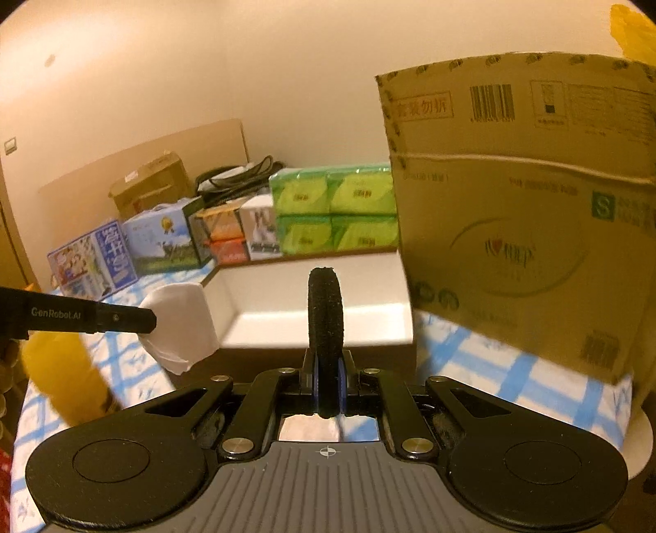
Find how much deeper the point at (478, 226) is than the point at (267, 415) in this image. 298 mm
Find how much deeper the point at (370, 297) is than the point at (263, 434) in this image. 497 mm
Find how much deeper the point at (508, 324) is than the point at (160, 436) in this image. 333 mm
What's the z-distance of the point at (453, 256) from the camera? 424 mm
